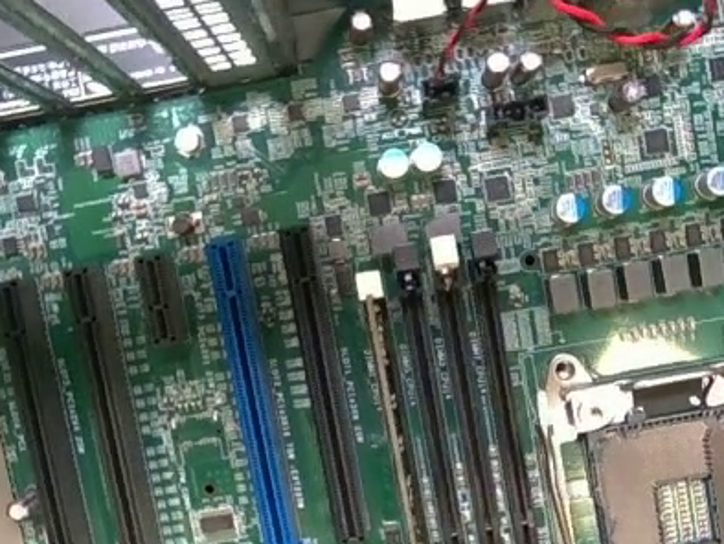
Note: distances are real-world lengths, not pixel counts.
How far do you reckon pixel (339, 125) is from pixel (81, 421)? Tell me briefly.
roughly 11.4 centimeters

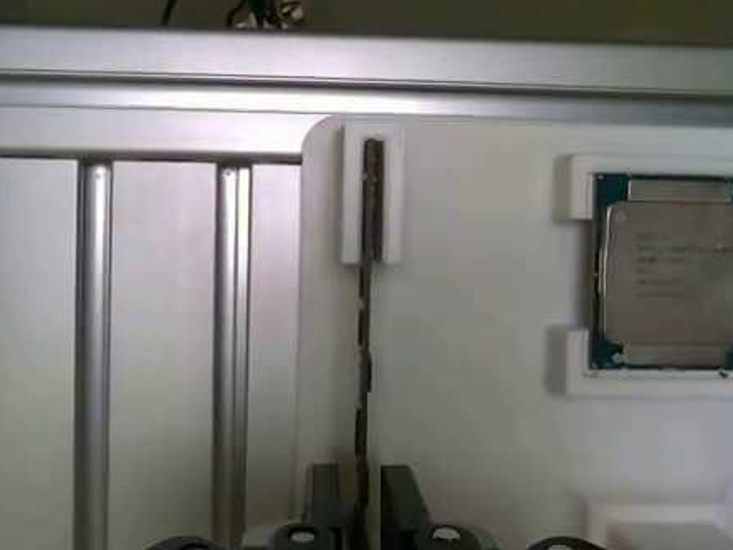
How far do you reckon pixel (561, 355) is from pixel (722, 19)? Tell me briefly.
roughly 115.2 centimeters

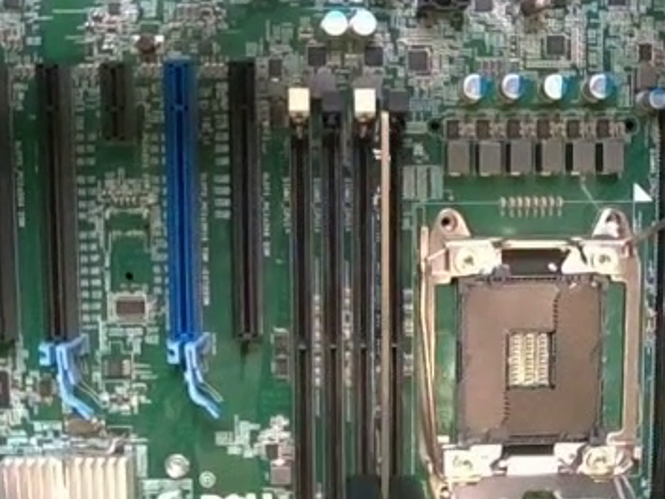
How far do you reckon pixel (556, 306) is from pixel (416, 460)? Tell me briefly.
roughly 7.2 centimeters

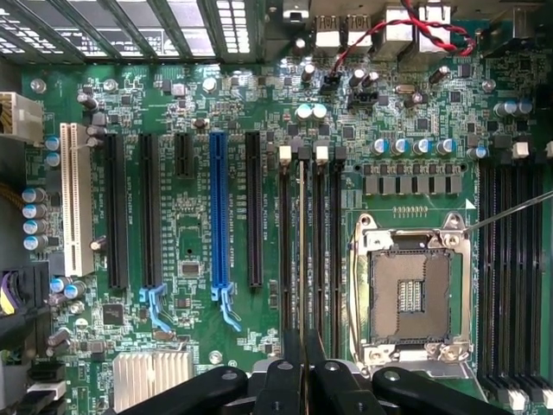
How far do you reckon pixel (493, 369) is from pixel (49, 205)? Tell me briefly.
roughly 29.4 centimeters

